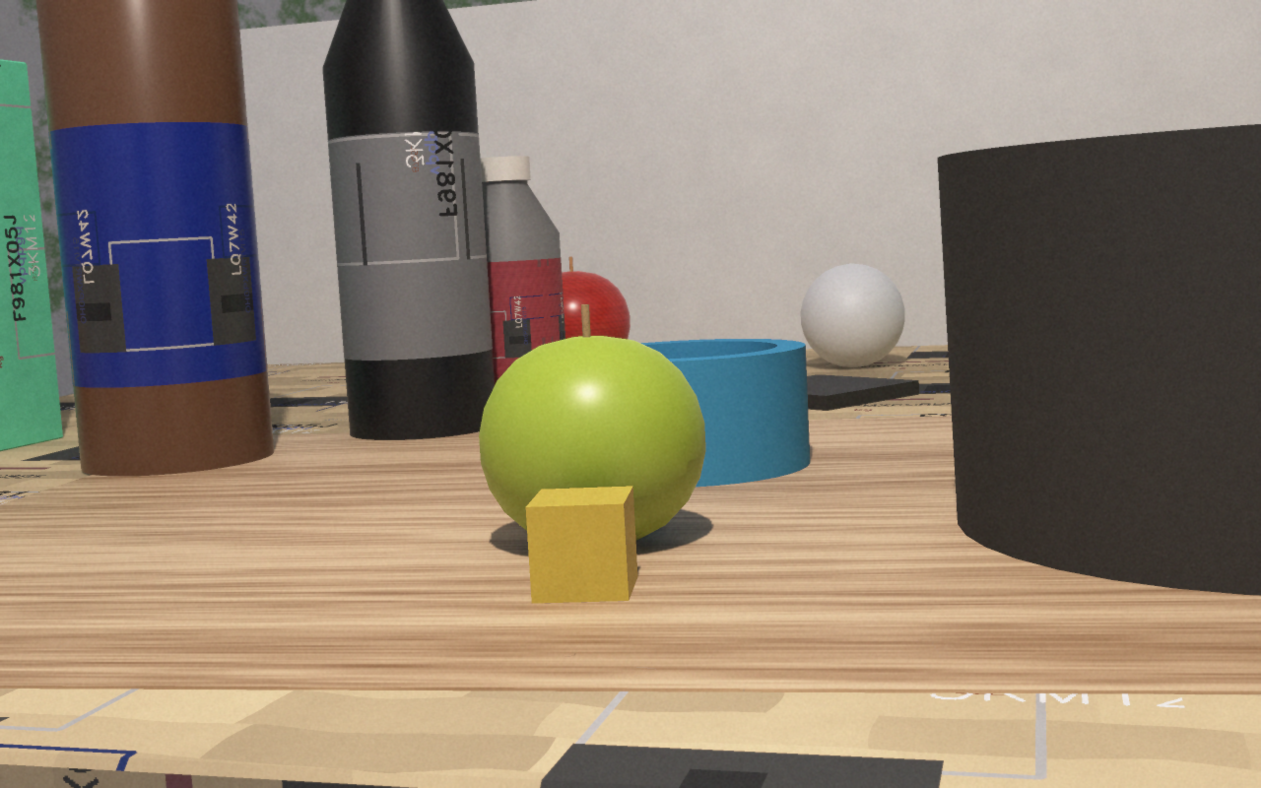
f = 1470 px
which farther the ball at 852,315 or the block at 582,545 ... The ball
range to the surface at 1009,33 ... 105.5 cm
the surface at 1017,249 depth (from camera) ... 39.8 cm
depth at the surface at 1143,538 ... 37.7 cm
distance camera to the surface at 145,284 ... 64.6 cm
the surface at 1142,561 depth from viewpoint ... 37.9 cm
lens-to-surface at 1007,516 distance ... 41.6 cm
